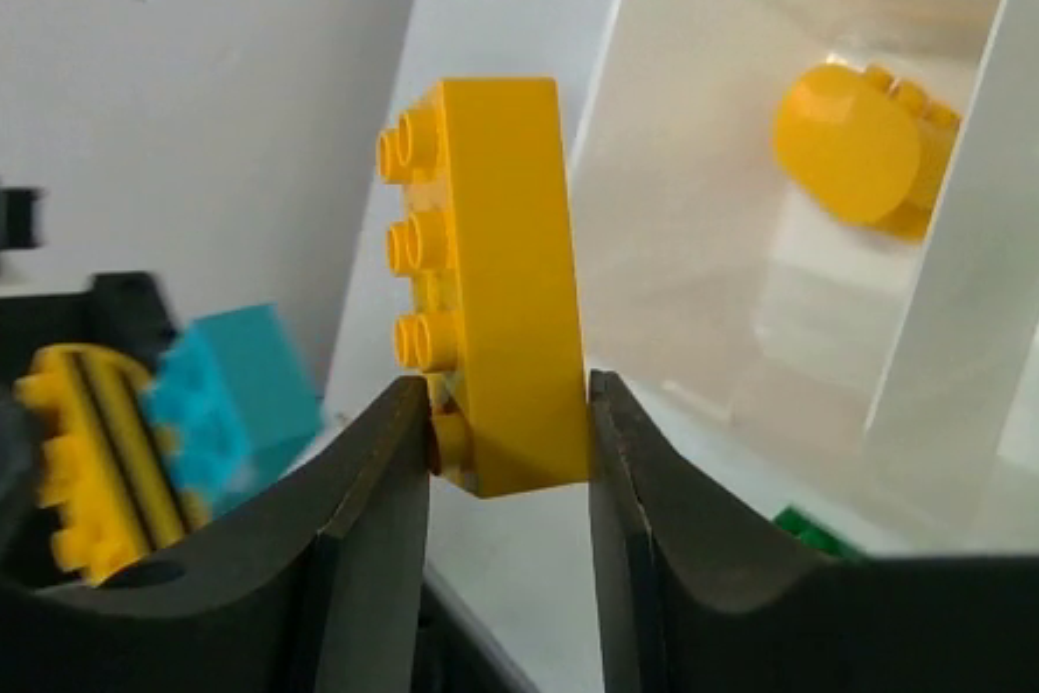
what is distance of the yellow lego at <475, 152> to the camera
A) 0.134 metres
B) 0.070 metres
A
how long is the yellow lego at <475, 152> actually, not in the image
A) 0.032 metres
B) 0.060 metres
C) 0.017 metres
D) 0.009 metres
B
